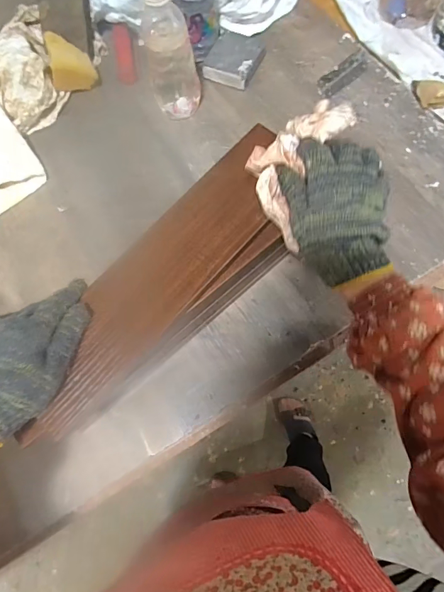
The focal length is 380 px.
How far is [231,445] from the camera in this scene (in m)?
1.191

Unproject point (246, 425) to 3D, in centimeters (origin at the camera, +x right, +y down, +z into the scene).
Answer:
(7.7, 41.2, 120.3)

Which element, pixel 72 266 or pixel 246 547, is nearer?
pixel 246 547

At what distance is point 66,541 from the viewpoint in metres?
1.161

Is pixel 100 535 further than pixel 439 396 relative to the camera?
Yes

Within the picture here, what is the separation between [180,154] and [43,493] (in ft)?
1.455

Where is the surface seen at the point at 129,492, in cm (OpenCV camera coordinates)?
(-29.3, 62.1, 119.9)

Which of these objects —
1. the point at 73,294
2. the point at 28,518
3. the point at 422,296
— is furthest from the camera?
the point at 28,518

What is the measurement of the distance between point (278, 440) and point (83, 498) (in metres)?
0.828

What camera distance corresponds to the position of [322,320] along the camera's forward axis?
43.8 cm

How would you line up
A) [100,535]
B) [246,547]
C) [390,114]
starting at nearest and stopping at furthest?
1. [246,547]
2. [390,114]
3. [100,535]

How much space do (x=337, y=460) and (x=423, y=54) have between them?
41.67 inches

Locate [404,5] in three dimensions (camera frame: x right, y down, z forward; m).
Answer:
(0.275, -0.437, 0.571)

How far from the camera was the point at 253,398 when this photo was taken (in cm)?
43.4

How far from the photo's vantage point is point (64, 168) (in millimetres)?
523

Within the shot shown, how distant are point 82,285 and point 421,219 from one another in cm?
41.1

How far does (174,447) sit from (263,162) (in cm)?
31.5

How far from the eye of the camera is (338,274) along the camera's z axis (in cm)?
33.8

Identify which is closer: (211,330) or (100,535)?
(211,330)

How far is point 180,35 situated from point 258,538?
52.0 centimetres

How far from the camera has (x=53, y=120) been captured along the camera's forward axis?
55.6 centimetres

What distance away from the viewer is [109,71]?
568 millimetres

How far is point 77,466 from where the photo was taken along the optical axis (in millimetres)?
414
